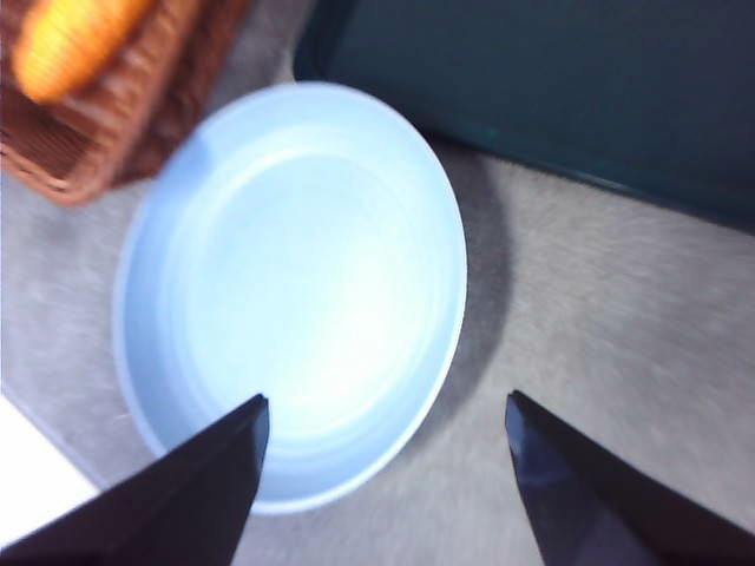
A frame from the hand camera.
### How far across, left or right, is the flat black tray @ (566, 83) from the jaws? [m]
Looks like 0.08 m right.

### What is the corn's position relative to the fingertips, in the tool frame? [m]
Travel 0.19 m left, 0.09 m up and 0.25 m forward.

### Can you see if the blue plate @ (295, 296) is left of the fingertips? Write 1 for yes and 0 for no.
1

### In camera terms, does the TCP go up or down to point at the flat black tray?
Up from the camera's view.

